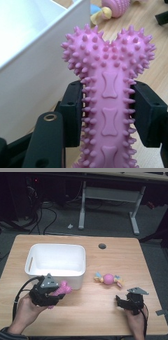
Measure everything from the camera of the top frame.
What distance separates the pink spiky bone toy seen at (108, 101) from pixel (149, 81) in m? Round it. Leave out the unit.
0.21
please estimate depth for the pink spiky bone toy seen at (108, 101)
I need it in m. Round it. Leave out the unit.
0.08
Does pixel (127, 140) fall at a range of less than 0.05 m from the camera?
No
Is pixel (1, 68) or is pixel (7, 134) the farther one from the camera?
pixel (7, 134)
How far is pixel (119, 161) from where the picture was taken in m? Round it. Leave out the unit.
0.07
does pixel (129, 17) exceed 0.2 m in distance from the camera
Yes
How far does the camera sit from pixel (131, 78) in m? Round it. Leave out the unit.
0.09
